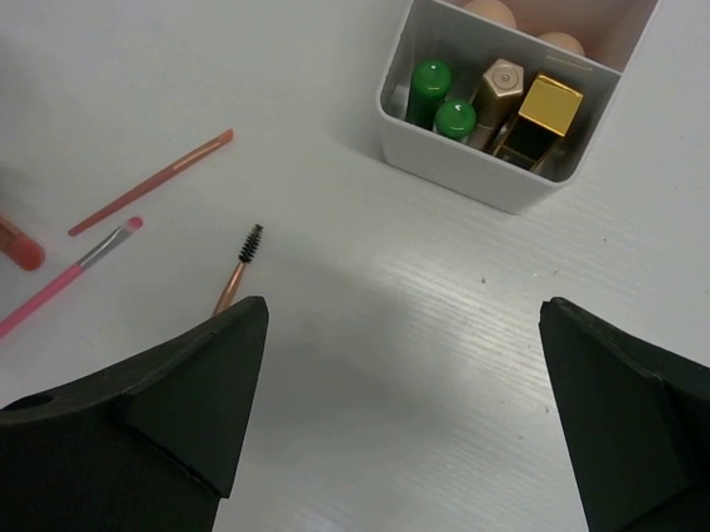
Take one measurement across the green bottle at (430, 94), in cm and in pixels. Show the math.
Real size ≈ 1.6 cm
Opposite edges: (411, 87), (444, 99)
Size in the image = √((444 − 411)² + (99 − 87)²) = 35 px
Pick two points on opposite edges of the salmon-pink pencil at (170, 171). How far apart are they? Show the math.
Real size ≈ 10.5 cm
Opposite edges: (69, 234), (233, 132)
Size in the image = √((233 − 69)² + (234 − 132)²) = 193 px
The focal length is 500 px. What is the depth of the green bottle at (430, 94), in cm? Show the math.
Depth = focal length × real size / size in the image = 500 × 1.6 / 35 = 22.9 cm
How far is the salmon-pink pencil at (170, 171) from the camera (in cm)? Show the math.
Depth = focal length × real size / size in the image = 500 × 10.5 / 193 = 27.2 cm
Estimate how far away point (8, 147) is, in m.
0.275
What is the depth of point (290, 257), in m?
0.272
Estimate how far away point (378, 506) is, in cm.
25.4
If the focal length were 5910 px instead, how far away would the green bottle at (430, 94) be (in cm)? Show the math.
Depth = focal length × real size / size in the image = 5910 × 1.6 / 35 = 270.2 cm
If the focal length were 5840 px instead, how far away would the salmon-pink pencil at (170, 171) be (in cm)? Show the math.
Depth = focal length × real size / size in the image = 5840 × 10.5 / 193 = 317.7 cm
